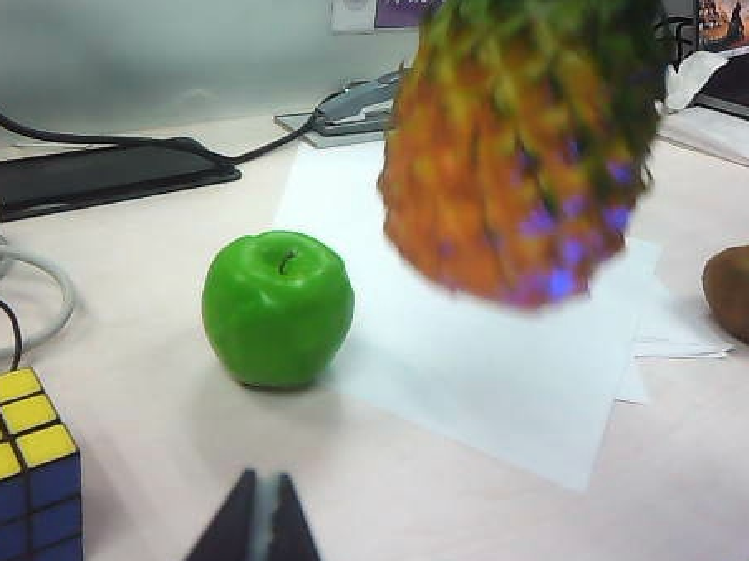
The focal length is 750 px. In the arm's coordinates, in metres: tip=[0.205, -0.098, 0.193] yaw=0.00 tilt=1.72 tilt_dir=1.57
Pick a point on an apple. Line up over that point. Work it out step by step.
Apple: pixel (279, 297)
Going straight down, the gripper lands: below the image
Offset right in the image ~ -0.019 m
Offset up in the image ~ 0.246 m
Image right, in the arm's axes = (cos(yaw), sin(yaw)) = (cos(0.00), sin(0.00)) = (1.000, 0.000)
Image up, in the arm's axes = (-sin(yaw), cos(yaw)) = (0.000, 1.000)
Move = offset right * image right + offset up * image up = -0.019 * (1.000, 0.000) + 0.246 * (0.000, 1.000) = (-0.019, 0.246) m
New position = tip + move = (0.205, -0.098) + (-0.019, 0.246) = (0.186, 0.148) m
Length of the move = sqrt((-0.019)**2 + 0.246**2) = 0.247 m
Lined up before moving (within 0.02 m)? 0.247 >= 0.02, so no
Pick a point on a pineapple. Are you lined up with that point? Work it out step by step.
Pineapple: pixel (514, 177)
Going straight down, the gripper lands: below the image
Offset right in the image ~ 0.069 m
Offset up in the image ~ 0.168 m
Image right, in the arm's axes = (cos(yaw), sin(yaw)) = (cos(0.00), sin(0.00)) = (1.000, 0.000)
Image up, in the arm's axes = (-sin(yaw), cos(yaw)) = (0.000, 1.000)
Move = offset right * image right + offset up * image up = 0.069 * (1.000, 0.000) + 0.168 * (0.000, 1.000) = (0.069, 0.168) m
New position = tip + move = (0.205, -0.098) + (0.069, 0.168) = (0.274, 0.070) m
Length of the move = sqrt(0.069**2 + 0.168**2) = 0.182 m
Lined up (within 0.02 m)? 0.182 >= 0.02, so no
